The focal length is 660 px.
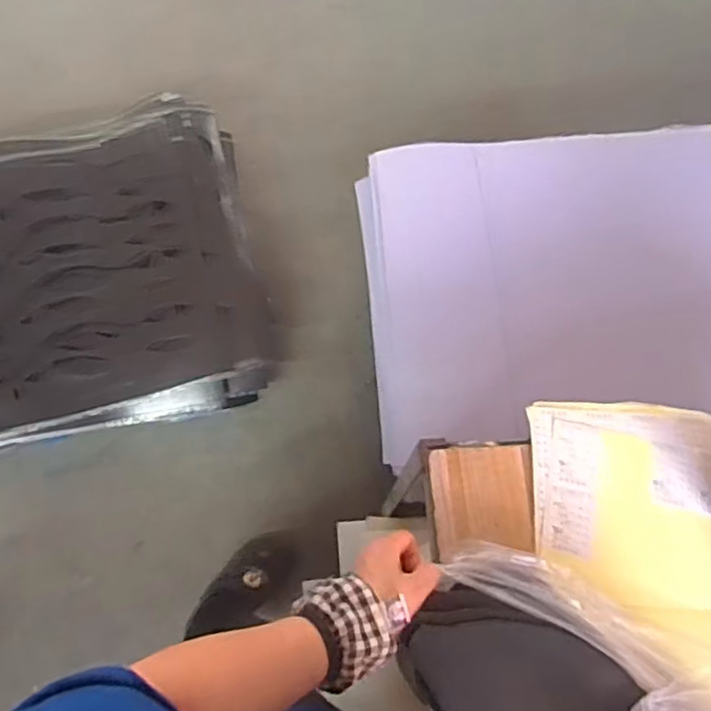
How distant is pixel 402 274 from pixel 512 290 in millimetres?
184

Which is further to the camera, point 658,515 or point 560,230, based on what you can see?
point 560,230

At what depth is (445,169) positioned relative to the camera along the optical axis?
1185 mm

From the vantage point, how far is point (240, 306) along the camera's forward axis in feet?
4.167

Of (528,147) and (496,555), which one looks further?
(528,147)

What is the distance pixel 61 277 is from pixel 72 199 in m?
0.170

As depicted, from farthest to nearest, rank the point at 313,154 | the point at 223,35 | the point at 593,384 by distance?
1. the point at 223,35
2. the point at 313,154
3. the point at 593,384

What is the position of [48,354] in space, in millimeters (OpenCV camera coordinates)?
(-582, -2, 1221)

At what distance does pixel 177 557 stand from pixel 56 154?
0.887 meters

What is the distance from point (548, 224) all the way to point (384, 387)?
0.390 m

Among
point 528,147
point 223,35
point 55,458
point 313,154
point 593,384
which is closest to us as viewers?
point 593,384

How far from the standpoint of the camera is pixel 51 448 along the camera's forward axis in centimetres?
133.0

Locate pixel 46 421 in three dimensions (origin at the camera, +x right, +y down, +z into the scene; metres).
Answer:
(-0.570, 0.122, 1.186)

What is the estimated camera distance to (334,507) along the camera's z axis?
1433mm

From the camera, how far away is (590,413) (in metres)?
0.735

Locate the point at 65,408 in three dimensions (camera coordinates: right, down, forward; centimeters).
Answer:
(-54.2, 10.0, 120.4)

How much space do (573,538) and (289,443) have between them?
0.822 meters

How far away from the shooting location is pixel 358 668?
0.517m

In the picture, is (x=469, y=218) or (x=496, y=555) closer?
(x=496, y=555)

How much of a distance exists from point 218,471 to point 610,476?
909 millimetres

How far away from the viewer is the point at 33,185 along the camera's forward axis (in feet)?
4.338

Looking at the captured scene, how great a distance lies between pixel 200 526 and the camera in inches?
55.57

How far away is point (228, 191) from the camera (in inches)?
54.05
